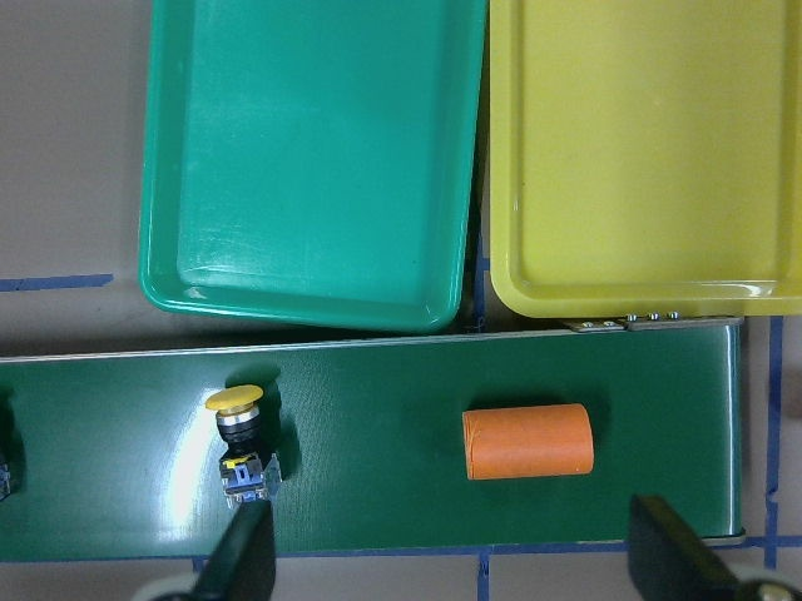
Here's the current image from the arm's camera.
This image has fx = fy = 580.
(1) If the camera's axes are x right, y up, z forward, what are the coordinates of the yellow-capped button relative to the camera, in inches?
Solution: (-4.4, -2.6, 15.7)
